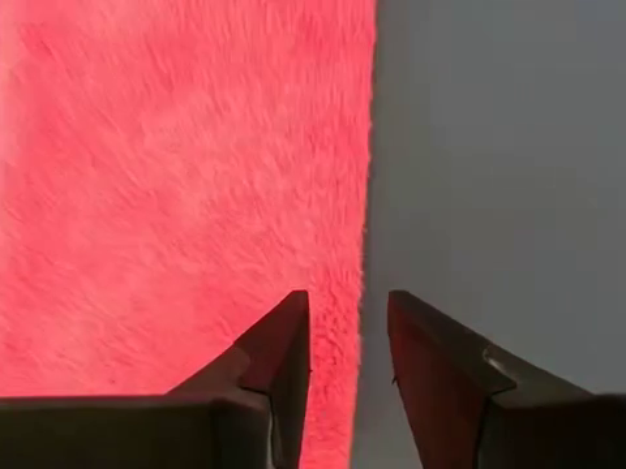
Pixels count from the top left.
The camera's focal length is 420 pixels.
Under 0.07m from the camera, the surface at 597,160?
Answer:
no
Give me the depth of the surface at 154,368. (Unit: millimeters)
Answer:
144mm
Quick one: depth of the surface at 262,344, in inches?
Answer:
2.9in
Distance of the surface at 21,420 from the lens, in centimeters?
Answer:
3.5cm
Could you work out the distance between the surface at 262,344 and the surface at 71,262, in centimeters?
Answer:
11.0cm
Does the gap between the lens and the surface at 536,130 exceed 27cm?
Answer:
no
